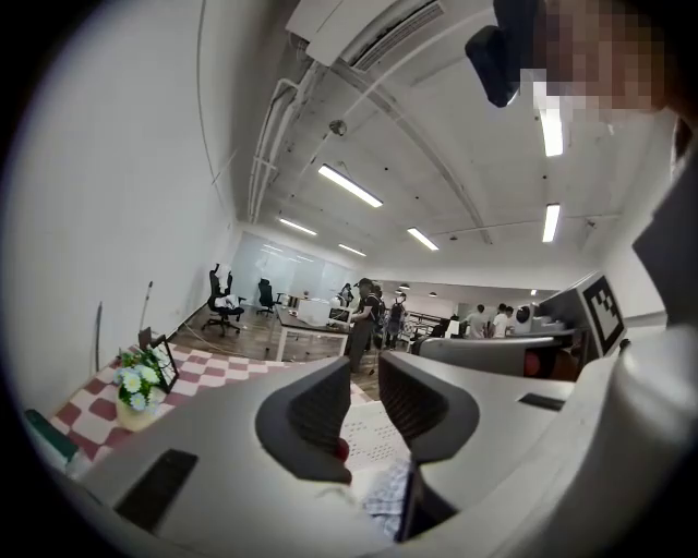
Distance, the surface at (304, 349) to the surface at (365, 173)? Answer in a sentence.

A straight line from the surface at (304, 349) to the surface at (365, 173) would be 356.6 cm long.

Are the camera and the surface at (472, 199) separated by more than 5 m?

no

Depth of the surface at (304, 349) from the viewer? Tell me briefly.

The surface at (304, 349) is at a depth of 274.8 cm.

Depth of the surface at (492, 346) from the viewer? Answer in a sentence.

The range from the camera to the surface at (492, 346) is 7.9 cm.

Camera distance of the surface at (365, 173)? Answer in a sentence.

Looking through the camera, the surface at (365, 173) is about 298.8 cm away.

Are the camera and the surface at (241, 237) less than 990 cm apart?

yes

